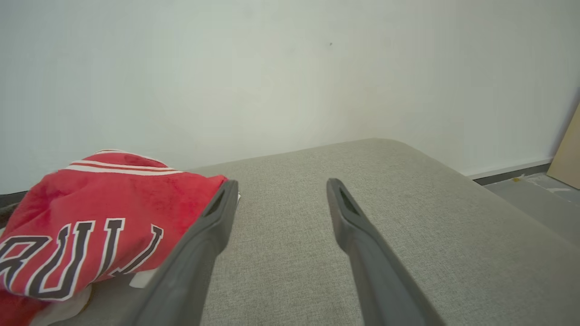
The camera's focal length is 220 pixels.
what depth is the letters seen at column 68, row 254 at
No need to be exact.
15 cm
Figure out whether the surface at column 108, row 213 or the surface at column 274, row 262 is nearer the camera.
The surface at column 108, row 213
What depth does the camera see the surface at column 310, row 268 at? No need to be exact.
21 cm
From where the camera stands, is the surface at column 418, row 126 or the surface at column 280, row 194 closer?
The surface at column 280, row 194
